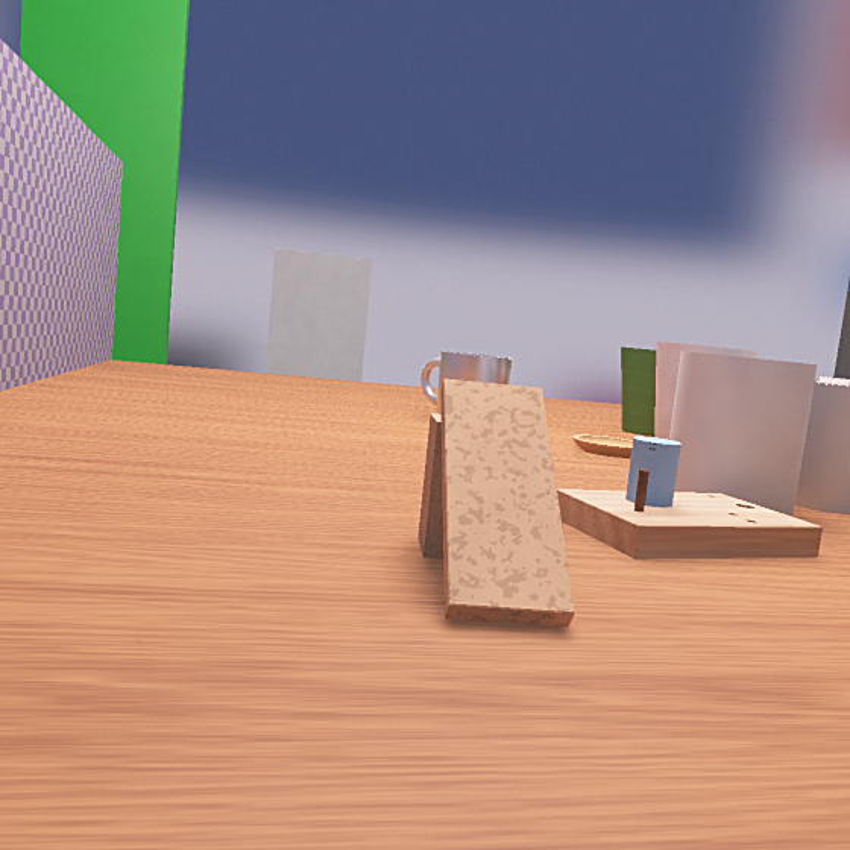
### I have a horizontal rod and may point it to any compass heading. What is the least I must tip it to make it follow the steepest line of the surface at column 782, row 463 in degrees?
89

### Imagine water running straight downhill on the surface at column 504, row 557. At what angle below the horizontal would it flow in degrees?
39

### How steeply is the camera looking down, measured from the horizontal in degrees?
7

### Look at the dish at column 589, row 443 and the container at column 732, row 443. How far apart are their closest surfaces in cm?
12.9

